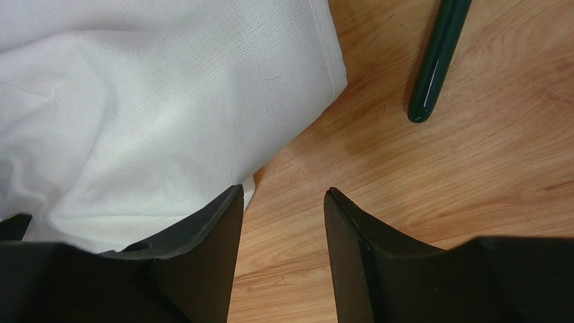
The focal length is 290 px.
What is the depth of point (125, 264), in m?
0.04
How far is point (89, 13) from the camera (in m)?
0.19
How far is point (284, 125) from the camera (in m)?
0.15
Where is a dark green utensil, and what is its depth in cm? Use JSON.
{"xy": [433, 81], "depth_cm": 13.4}
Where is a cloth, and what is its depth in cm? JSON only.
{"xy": [162, 91], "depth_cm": 18.0}
